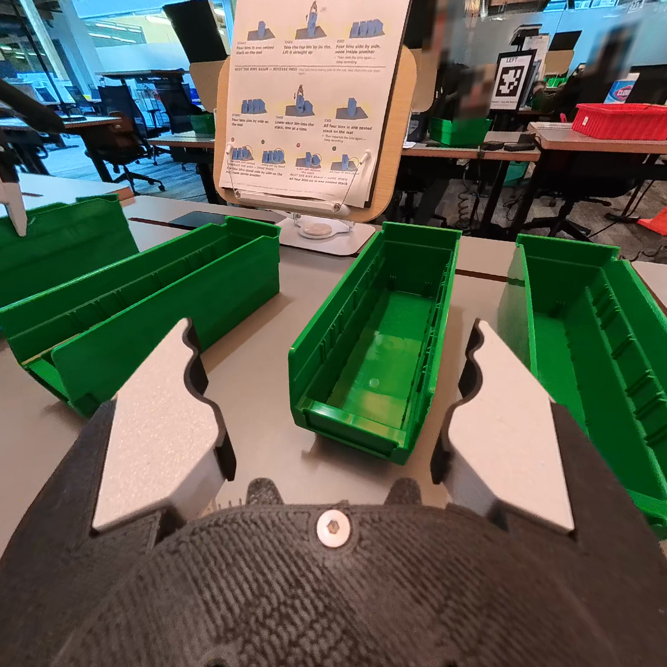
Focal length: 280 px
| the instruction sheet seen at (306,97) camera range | 44.0 centimeters |
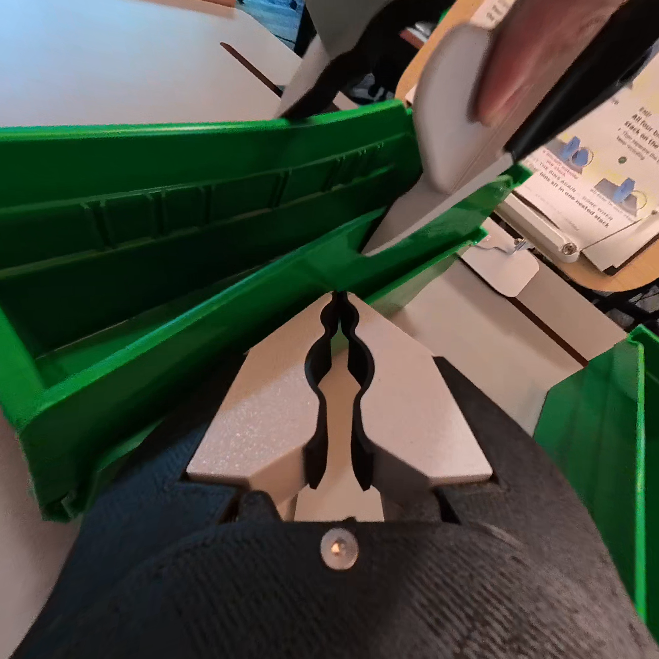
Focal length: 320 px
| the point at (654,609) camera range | 19.9 centimeters |
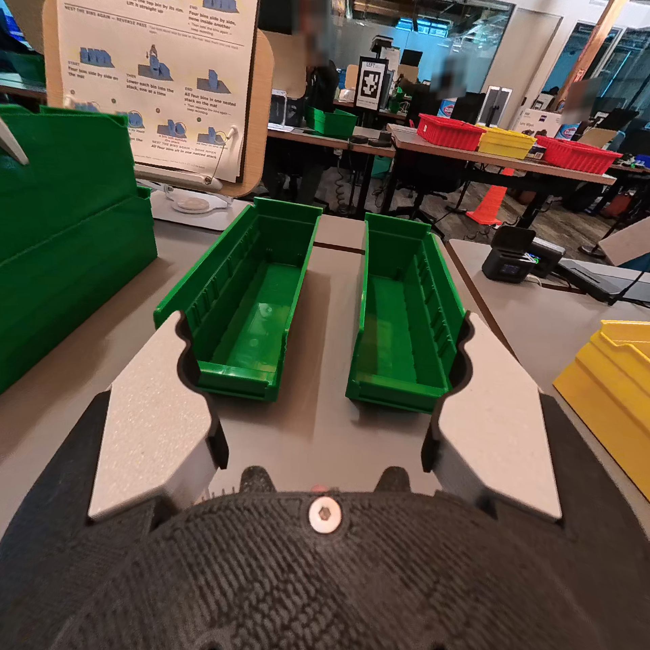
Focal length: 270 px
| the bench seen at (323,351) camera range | 33.8 centimeters |
